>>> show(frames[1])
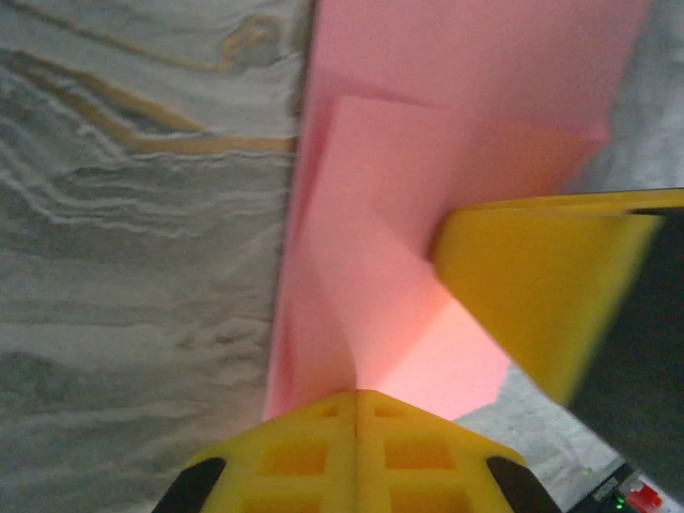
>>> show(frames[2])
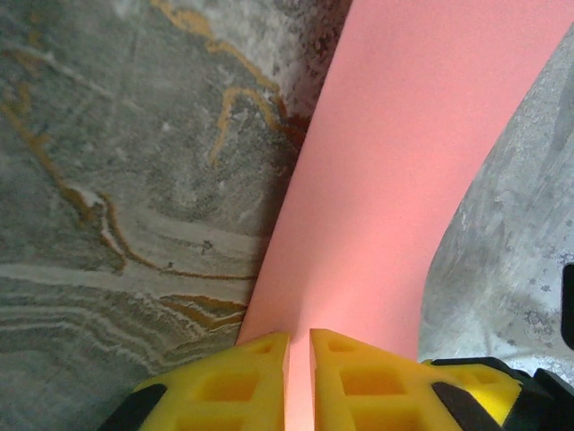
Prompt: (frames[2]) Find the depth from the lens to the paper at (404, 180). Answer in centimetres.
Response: 9.9

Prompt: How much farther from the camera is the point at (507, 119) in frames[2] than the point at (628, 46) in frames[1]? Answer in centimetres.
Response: 2.1

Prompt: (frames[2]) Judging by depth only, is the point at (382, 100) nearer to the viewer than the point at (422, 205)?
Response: yes

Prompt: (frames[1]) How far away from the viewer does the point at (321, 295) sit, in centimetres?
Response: 8.2

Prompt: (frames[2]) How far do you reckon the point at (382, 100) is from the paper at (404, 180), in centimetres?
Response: 3.0

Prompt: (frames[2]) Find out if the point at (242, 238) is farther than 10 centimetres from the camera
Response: no

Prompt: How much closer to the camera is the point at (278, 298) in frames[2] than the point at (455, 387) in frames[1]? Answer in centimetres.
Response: 4.9

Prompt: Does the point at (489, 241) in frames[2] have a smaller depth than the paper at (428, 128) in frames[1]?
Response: no

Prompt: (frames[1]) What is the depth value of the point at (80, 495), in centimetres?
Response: 6.9

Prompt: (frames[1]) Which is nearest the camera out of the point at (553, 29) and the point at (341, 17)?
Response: point at (341, 17)

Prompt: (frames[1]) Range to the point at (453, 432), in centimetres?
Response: 7.0

